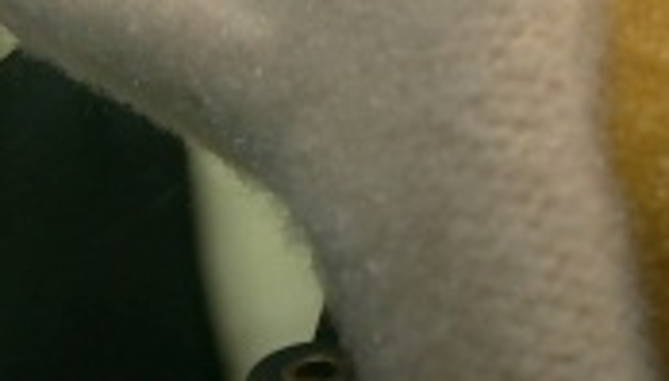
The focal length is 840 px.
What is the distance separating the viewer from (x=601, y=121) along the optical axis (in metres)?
0.065

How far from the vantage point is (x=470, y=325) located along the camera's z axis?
6.4cm

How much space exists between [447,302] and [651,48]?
26 mm

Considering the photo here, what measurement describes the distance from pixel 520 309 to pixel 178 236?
0.181 metres

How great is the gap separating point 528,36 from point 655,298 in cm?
2.3

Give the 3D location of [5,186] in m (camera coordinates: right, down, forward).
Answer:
(-0.084, 0.000, 0.234)

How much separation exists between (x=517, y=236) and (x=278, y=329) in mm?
176

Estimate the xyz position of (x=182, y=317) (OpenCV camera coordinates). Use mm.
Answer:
(-39, 34, 225)

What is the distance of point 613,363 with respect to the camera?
0.062 m

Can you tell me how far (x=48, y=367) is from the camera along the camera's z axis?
8.39 inches

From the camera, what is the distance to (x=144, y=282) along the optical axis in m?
0.226

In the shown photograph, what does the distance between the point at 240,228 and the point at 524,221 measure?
7.39 inches

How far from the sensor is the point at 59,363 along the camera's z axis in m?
0.213

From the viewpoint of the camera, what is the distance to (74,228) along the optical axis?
0.229 m

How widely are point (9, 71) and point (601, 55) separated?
0.723ft

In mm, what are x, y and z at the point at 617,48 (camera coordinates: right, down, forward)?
(23, -12, 66)

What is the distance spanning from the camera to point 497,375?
0.063 meters

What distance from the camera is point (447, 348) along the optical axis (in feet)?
0.215
